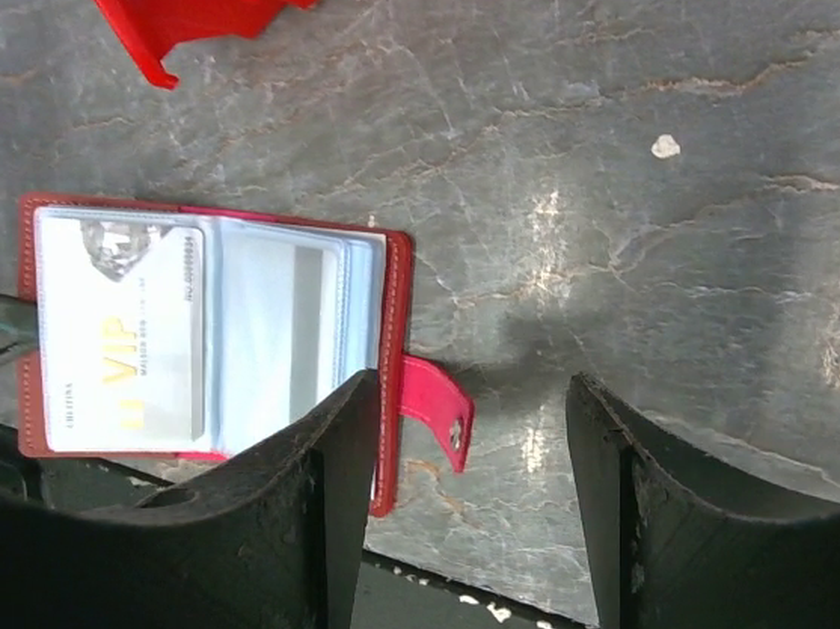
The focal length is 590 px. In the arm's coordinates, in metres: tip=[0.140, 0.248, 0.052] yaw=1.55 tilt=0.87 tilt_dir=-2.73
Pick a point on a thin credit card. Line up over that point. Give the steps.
Thin credit card: at (122, 281)
Going straight down, the gripper lands at: (530, 359)
Offset right in the picture ~ -0.149 m
Offset up in the picture ~ 0.024 m
Picture right, in the arm's axes = (cos(yaw), sin(yaw)) = (cos(1.55), sin(1.55)) = (0.021, 1.000)
Picture up, in the arm's axes = (-sin(yaw), cos(yaw)) = (-1.000, 0.021)
Move = offset right * picture right + offset up * picture up = -0.149 * (0.021, 1.000) + 0.024 * (-1.000, 0.021) = (-0.027, -0.148) m
Goal = tip + move = (0.140, 0.248) + (-0.027, -0.148) = (0.113, 0.100) m
Length of the move = sqrt((-0.027)**2 + (-0.148)**2) = 0.150 m
Lined up before the move (within 0.02 m)? 0.150 >= 0.02, so no
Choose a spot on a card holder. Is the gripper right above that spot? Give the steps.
Card holder: at (441, 405)
Going straight down, the gripper lands at: (530, 359)
Offset right in the picture ~ -0.029 m
Offset up in the picture ~ -0.017 m
Picture right, in the arm's axes = (cos(yaw), sin(yaw)) = (cos(1.55), sin(1.55)) = (0.021, 1.000)
Picture up, in the arm's axes = (-sin(yaw), cos(yaw)) = (-1.000, 0.021)
Move = offset right * picture right + offset up * picture up = -0.029 * (0.021, 1.000) + (-0.017) * (-1.000, 0.021) = (0.016, -0.029) m
Goal = tip + move = (0.140, 0.248) + (0.016, -0.029) = (0.156, 0.219) m
Length of the move = sqrt(0.016**2 + (-0.029)**2) = 0.033 m
Lined up (within 0.02 m)? 0.033 >= 0.02, so no
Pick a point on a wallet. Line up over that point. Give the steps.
Wallet: at (199, 326)
Going straight down, the gripper lands at: (530, 359)
Offset right in the picture ~ -0.128 m
Offset up in the picture ~ 0.006 m
Picture right, in the arm's axes = (cos(yaw), sin(yaw)) = (cos(1.55), sin(1.55)) = (0.021, 1.000)
Picture up, in the arm's axes = (-sin(yaw), cos(yaw)) = (-1.000, 0.021)
Move = offset right * picture right + offset up * picture up = -0.128 * (0.021, 1.000) + 0.006 * (-1.000, 0.021) = (-0.009, -0.128) m
Goal = tip + move = (0.140, 0.248) + (-0.009, -0.128) = (0.131, 0.120) m
Length of the move = sqrt((-0.009)**2 + (-0.128)**2) = 0.128 m
Lined up before the move (within 0.02 m)? 0.128 >= 0.02, so no
